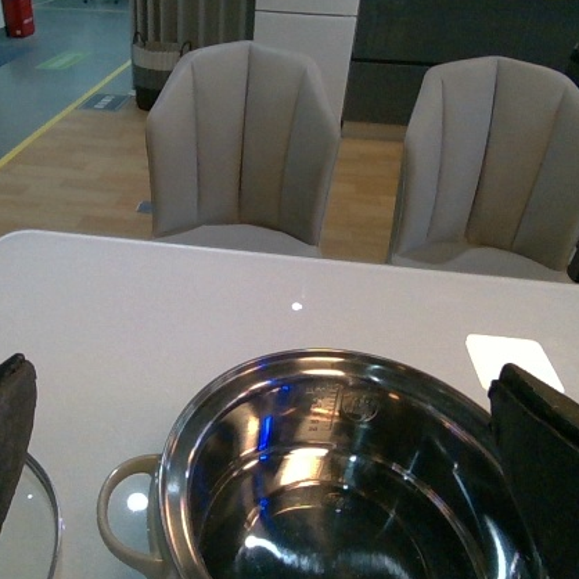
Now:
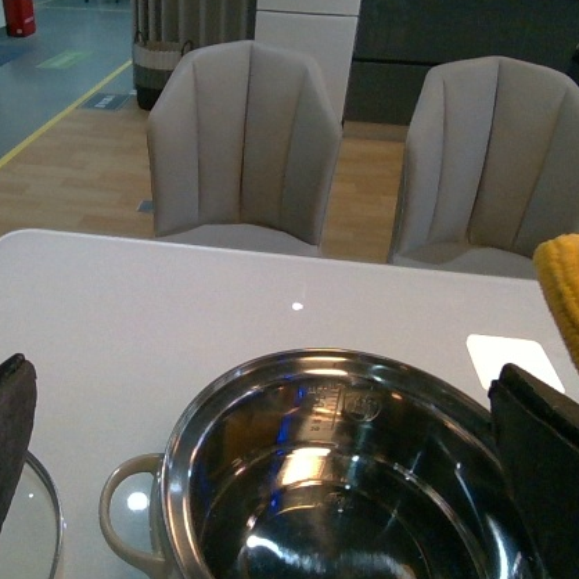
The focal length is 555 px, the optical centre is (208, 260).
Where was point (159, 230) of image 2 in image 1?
[158, 231]
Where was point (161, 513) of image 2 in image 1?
[159, 513]
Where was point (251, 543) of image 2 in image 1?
[249, 544]
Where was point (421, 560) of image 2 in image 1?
[419, 560]
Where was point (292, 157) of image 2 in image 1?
[291, 157]
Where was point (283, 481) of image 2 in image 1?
[281, 481]
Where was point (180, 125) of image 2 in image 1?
[179, 125]
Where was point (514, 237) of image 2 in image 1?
[513, 236]
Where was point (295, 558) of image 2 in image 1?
[293, 558]
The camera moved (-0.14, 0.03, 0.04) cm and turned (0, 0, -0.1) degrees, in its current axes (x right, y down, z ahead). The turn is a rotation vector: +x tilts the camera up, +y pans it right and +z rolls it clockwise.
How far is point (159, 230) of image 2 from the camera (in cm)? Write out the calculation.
In image 1: (158, 231)
Lens distortion: small
Corrected for the turn = (158, 231) rotated by (0, 0, 0.1) degrees = (158, 231)
Parallax in x = 158 - 159 = -1 px, too small to triangulate
Depth by eye ≈ 148.6 cm
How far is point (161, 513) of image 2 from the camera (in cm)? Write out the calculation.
In image 1: (159, 513)
Lens distortion: small
Corrected for the turn = (159, 513) rotated by (0, 0, 0.1) degrees = (159, 513)
Parallax in x = 159 - 161 = -2 px, too small to triangulate
Depth by eye ≈ 31.4 cm
